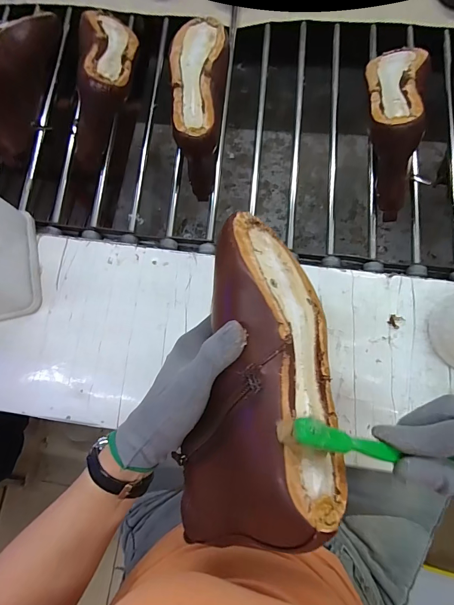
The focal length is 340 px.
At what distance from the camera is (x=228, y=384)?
23.6cm

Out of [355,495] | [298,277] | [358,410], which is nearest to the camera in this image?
[298,277]

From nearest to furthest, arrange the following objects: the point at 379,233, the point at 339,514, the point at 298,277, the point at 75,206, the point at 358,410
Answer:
the point at 339,514
the point at 298,277
the point at 358,410
the point at 75,206
the point at 379,233

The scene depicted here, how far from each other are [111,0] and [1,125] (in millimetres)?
320

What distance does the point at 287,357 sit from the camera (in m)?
0.232

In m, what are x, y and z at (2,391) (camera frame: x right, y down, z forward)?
(-0.282, 0.112, 0.433)

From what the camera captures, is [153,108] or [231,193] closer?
[153,108]

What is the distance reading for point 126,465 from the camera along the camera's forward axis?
0.815ft

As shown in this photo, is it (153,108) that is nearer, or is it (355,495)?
(355,495)

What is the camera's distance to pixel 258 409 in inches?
8.55

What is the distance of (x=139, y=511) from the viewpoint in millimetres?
470

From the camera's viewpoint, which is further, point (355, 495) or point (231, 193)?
point (231, 193)

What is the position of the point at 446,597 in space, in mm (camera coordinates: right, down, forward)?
(752, 1010, 1178)

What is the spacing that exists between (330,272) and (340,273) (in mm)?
13

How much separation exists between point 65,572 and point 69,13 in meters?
0.825

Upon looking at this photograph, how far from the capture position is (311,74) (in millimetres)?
758

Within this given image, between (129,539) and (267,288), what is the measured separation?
430 millimetres

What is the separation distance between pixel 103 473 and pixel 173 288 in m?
0.238

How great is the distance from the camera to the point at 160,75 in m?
0.576

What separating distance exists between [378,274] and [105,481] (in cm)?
37.7

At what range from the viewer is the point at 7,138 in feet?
1.754

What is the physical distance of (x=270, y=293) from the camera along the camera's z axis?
0.813 feet

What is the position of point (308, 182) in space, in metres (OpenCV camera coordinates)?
(0.164, -0.242, 0.694)
